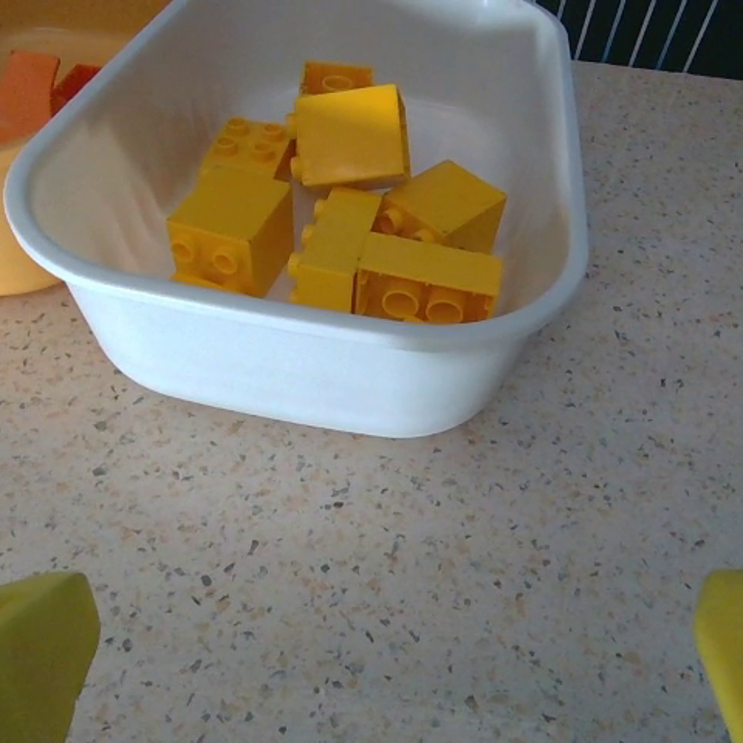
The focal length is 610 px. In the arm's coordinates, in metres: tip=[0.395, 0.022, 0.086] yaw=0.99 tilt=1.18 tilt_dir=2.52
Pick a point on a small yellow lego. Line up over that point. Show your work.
Small yellow lego: at (232, 225)
Going straight down, the gripper lands at: (366, 716)
Offset right in the image ≈ -0.051 m
Offset up in the image ≈ 0.143 m
Image right, in the arm's axes = (cos(yaw), sin(yaw)) = (cos(0.99), sin(0.99)) = (0.549, 0.836)
Image up, in the arm's axes = (-sin(yaw), cos(yaw)) = (-0.836, 0.549)
Move = offset right * image right + offset up * image up = -0.051 * (0.549, 0.836) + 0.143 * (-0.836, 0.549) = (-0.148, 0.036) m
Target = tip + move = (0.395, 0.022) + (-0.148, 0.036) = (0.247, 0.058) m
Length of the move = sqrt((-0.148)^2 + 0.036^2) = 0.152 m
Already lined up (within 0.02 m)? 0.152 >= 0.02, so no
